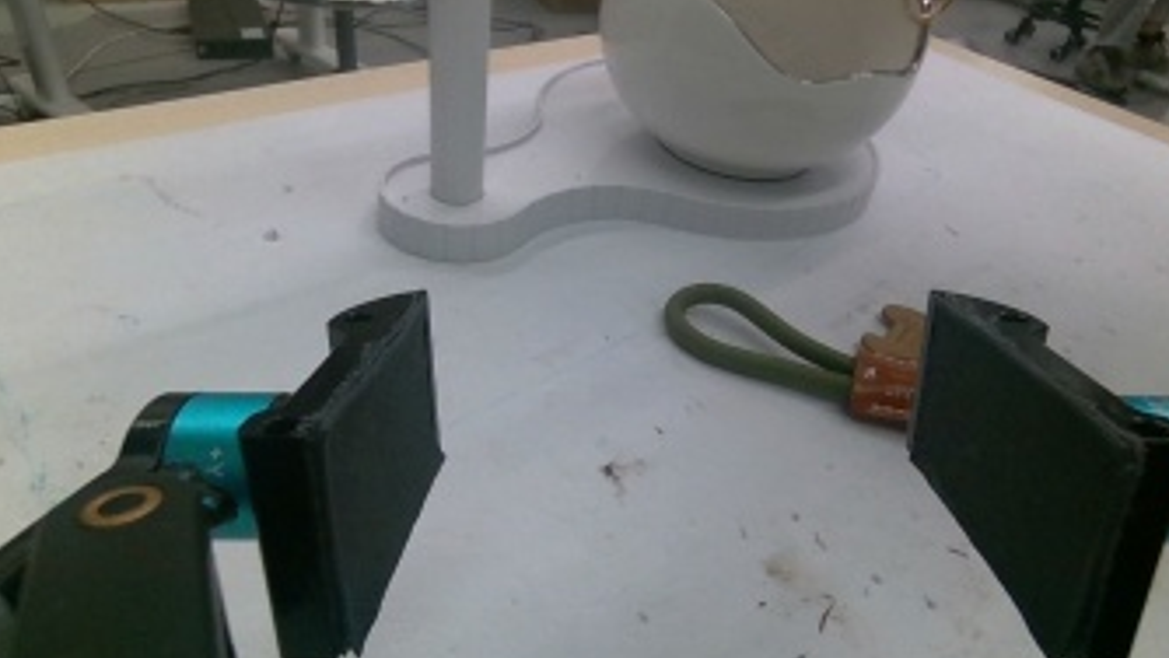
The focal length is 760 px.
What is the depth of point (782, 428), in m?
0.235
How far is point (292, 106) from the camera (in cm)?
36.8
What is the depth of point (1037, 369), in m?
0.083
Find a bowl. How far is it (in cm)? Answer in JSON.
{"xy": [761, 57], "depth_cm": 27.1}
